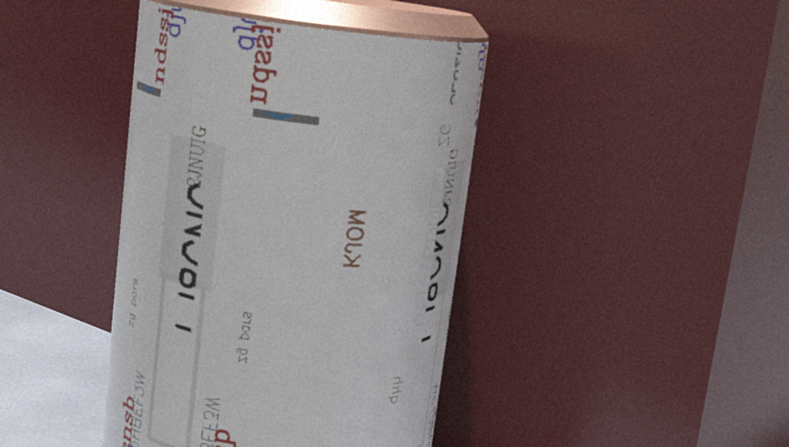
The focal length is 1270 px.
Relative to the camera, is the spot at pixel (637,279) farther off than the spot at pixel (112,55)? Reply YES or NO.
NO

Is the spot at pixel (524,327) less than 40 centimetres away from where the picture was taken? Reply YES or NO.
YES

Find the distance between the spot at pixel (76,42) and the camera.
Around 37.9 centimetres

What's the distance to the spot at pixel (621,76) from the camera position?
Around 27.5 centimetres

